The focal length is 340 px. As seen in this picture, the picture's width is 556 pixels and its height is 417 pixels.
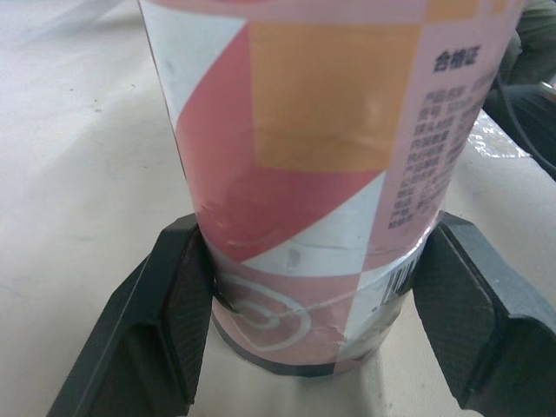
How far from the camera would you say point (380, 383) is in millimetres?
93

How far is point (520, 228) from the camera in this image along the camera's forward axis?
0.143 meters

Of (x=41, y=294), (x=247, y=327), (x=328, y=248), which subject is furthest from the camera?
(x=41, y=294)

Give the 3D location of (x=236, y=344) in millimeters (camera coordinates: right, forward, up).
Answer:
(-12, 96, -38)

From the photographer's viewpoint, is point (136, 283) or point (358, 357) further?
point (358, 357)

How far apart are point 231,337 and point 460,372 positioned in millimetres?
57

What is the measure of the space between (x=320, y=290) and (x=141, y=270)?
0.035m

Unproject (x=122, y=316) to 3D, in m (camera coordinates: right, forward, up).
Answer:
(-0.027, 0.059, -0.019)

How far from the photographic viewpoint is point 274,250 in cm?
6.2

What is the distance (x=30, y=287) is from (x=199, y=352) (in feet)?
0.303

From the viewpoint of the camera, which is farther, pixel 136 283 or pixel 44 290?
pixel 44 290

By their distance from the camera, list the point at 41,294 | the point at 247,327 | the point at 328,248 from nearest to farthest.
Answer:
the point at 328,248
the point at 247,327
the point at 41,294

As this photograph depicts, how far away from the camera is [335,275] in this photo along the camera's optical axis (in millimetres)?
64

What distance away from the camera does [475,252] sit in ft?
0.212

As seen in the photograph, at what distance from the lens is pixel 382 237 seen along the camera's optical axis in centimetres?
6.1

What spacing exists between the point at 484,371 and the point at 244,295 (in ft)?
0.156

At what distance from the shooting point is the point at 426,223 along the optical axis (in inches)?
2.58

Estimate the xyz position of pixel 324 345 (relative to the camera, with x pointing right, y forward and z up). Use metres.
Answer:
(0.011, 0.082, -0.033)

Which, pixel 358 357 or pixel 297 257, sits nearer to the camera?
pixel 297 257

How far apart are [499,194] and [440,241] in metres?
0.120

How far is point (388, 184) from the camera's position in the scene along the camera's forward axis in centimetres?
5.4

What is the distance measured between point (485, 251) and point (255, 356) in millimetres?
62

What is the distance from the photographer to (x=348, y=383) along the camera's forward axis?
0.093m
